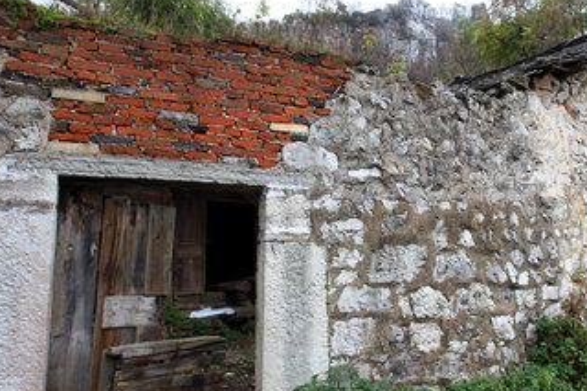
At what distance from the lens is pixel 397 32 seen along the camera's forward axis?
28.1 metres

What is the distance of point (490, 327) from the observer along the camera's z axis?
4270mm

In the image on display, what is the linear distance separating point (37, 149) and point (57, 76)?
1.61 ft

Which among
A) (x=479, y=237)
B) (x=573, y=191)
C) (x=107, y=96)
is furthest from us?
(x=573, y=191)

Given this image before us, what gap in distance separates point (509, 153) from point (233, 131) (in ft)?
8.71

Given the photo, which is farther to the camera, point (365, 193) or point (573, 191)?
point (573, 191)

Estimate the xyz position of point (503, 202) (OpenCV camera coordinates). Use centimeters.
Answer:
(197, 7, 450)

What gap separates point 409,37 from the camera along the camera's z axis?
2635 centimetres

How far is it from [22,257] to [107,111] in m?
1.02

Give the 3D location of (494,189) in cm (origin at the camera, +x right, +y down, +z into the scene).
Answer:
(188, -5, 452)

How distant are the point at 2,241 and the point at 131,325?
1.01 metres

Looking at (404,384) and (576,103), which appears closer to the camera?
(404,384)

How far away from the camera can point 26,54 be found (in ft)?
11.7

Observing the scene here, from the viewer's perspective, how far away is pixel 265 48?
13.0 ft

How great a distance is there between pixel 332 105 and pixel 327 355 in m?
1.90

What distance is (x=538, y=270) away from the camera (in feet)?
15.2

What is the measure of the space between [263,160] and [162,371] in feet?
5.30

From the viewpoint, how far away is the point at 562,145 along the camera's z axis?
17.1 feet

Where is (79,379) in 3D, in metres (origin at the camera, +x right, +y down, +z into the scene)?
(-1.38, 1.22, 3.82)

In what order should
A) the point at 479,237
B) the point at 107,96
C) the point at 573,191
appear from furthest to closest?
1. the point at 573,191
2. the point at 479,237
3. the point at 107,96

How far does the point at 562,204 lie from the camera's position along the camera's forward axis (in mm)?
4950

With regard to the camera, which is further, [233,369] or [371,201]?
[233,369]

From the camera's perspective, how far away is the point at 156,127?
367cm
